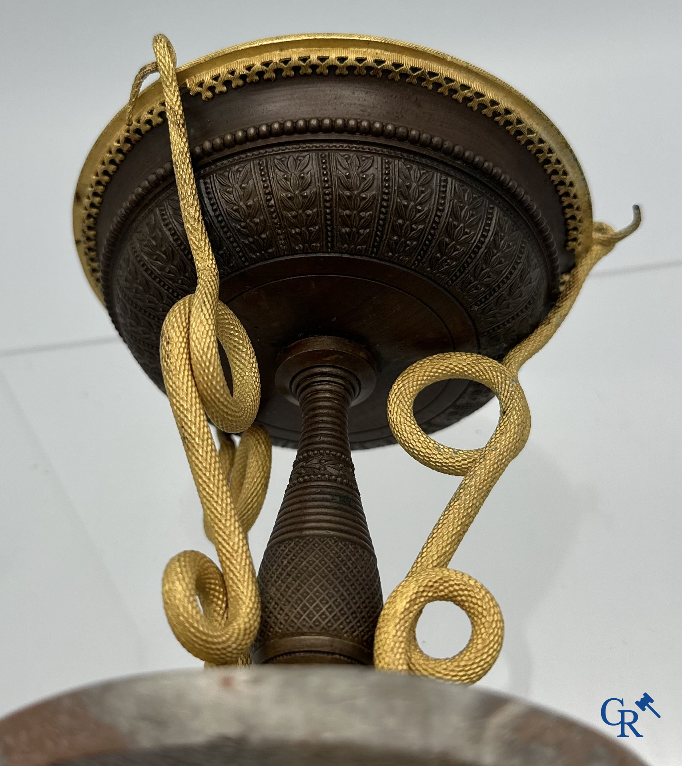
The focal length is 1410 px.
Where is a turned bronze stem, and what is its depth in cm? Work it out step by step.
Pixel: (320, 522)
Edges: (315, 662), (329, 338)
Span in pixels = √((329 − 315)² + (662 − 338)²) = 324 px
Real span ≈ 12.0 cm
Distance = focal length × real span / span in pixels = 1410 × 12.0 / 324 = 52.2 cm
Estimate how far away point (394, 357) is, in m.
0.57
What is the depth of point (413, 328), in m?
0.56
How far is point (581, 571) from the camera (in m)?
0.73
